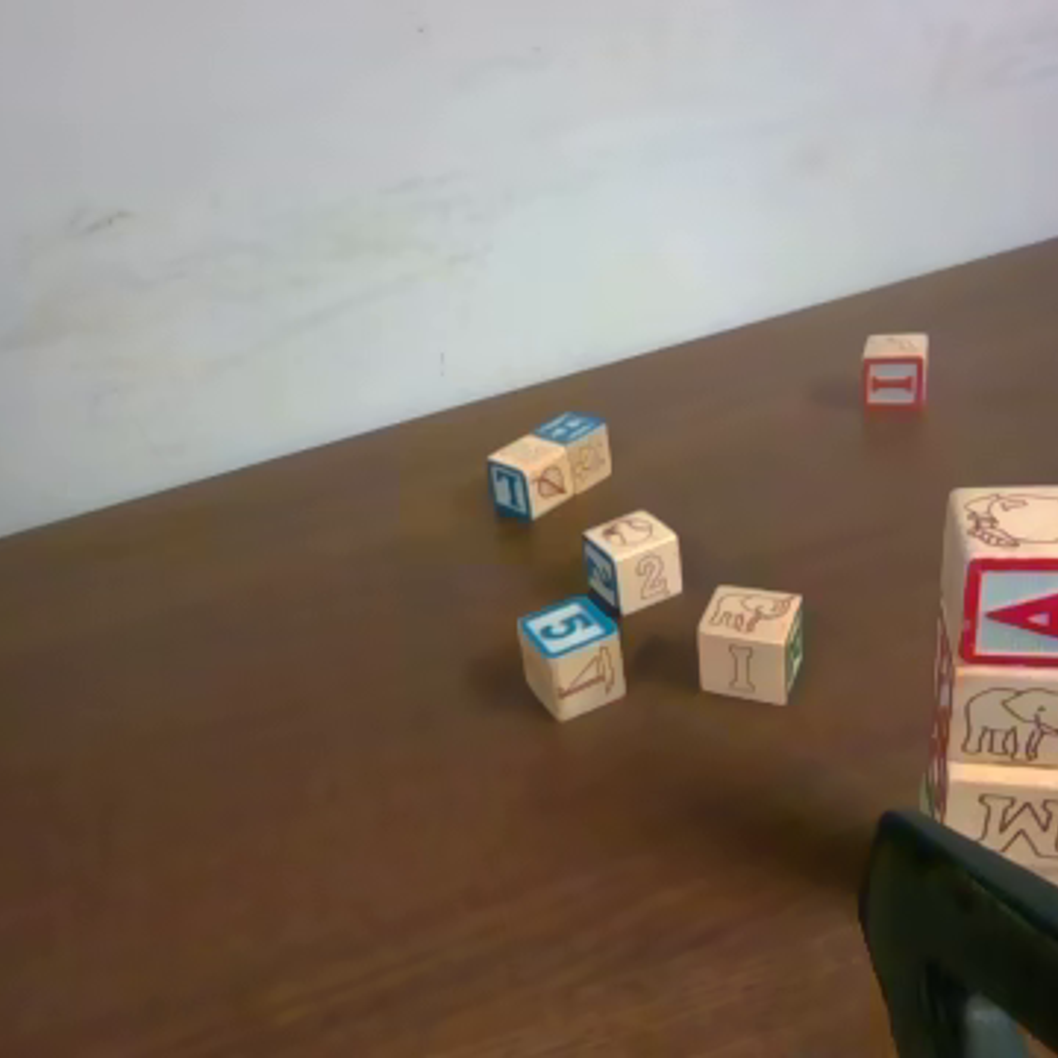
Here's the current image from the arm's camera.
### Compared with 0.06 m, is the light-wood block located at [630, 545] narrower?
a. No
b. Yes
b. Yes

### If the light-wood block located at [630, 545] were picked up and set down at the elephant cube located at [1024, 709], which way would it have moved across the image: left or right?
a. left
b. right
b. right

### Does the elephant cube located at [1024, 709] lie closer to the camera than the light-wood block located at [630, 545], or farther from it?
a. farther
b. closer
b. closer

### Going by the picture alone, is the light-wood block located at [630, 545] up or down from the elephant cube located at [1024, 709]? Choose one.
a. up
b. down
a. up

